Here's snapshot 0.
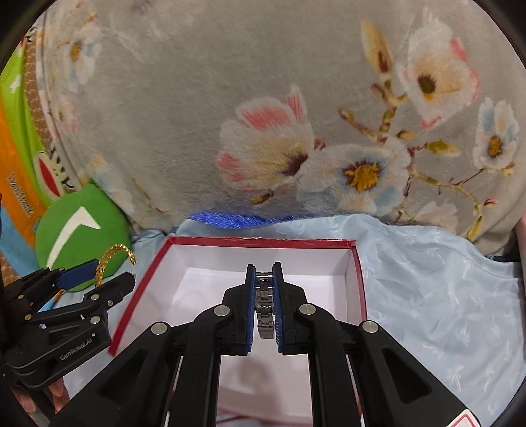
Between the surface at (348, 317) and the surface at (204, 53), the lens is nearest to the surface at (204, 53).
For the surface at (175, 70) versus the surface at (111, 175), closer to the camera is the surface at (175, 70).
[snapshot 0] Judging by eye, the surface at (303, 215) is 0.419 m from the camera.
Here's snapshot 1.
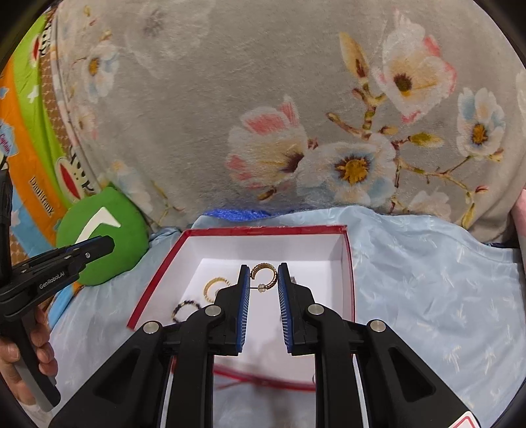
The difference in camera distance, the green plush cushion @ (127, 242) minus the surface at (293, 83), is 0.240 m.
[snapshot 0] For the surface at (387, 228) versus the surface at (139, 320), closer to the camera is the surface at (139, 320).
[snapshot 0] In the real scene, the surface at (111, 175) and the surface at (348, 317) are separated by 0.585 m, point to point.
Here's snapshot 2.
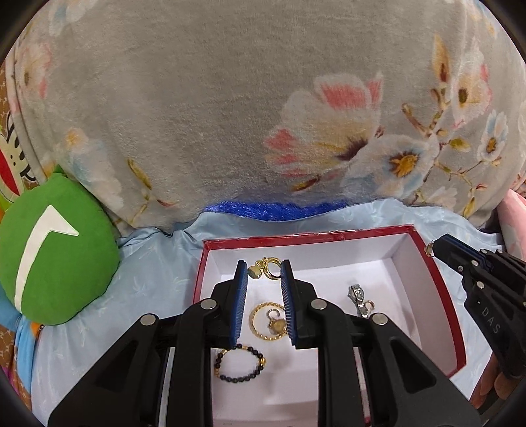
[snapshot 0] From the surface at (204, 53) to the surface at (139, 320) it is 0.416 m.
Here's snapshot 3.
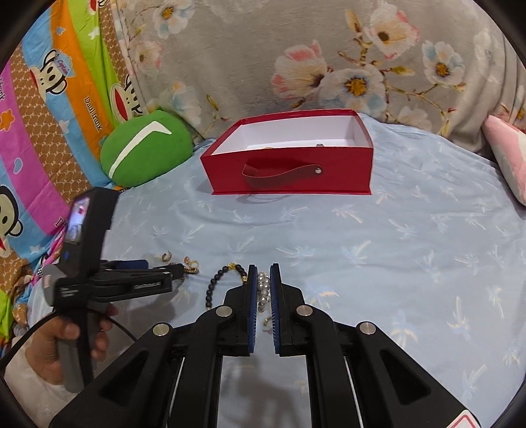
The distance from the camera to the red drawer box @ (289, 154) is 0.327 m.
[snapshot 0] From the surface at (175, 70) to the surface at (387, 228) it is 0.479 m.
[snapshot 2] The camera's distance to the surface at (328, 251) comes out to 0.288 m.
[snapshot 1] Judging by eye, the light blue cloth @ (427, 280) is 0.272 m from the camera.
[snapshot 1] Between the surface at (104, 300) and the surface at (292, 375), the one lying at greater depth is the surface at (104, 300).
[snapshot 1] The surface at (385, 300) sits 0.292 m from the camera.
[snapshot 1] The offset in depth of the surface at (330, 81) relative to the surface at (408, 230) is -0.116 m.
